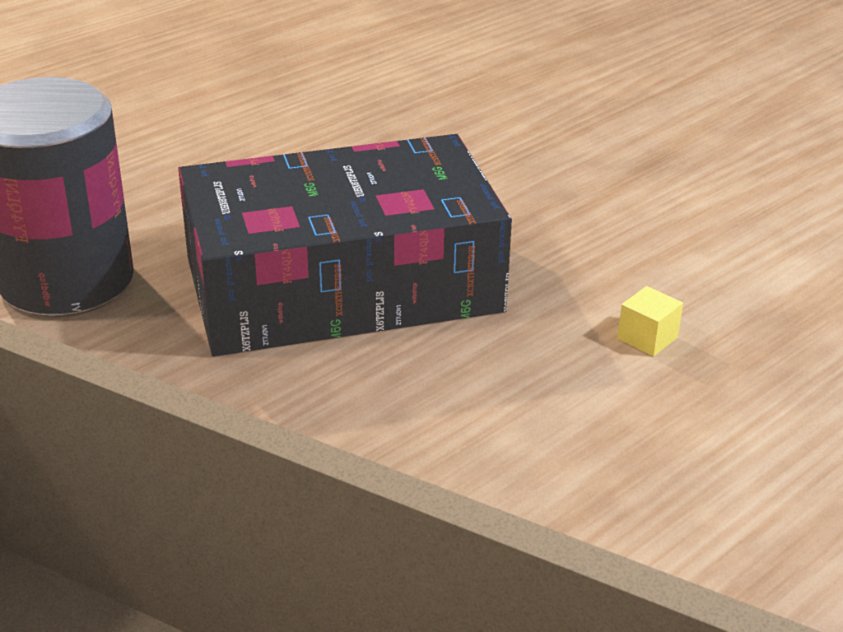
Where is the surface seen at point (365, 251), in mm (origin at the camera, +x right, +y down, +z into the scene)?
(-29, -33, 677)

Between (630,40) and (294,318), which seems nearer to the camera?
(294,318)

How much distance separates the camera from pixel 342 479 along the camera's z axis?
1.438 ft

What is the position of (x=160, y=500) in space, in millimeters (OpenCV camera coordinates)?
(-98, 69, 496)

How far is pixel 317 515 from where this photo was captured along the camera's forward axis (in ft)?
1.49

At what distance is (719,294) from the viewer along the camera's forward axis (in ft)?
2.44

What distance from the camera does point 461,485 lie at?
61.3cm

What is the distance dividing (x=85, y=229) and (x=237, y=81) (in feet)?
0.98

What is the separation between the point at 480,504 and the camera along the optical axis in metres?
0.43

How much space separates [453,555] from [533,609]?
0.03 metres

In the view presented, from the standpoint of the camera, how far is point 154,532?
1.669ft

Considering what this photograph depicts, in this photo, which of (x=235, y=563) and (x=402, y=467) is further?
(x=402, y=467)

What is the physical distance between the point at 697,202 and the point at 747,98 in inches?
6.26

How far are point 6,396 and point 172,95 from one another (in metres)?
0.47

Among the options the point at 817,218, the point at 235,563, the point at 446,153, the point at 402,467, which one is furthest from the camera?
the point at 817,218

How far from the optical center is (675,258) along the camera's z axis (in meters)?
0.77

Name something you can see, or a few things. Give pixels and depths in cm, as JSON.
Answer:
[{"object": "block", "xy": [649, 321], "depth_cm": 68.5}]

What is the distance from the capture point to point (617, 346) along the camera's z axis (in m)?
0.70
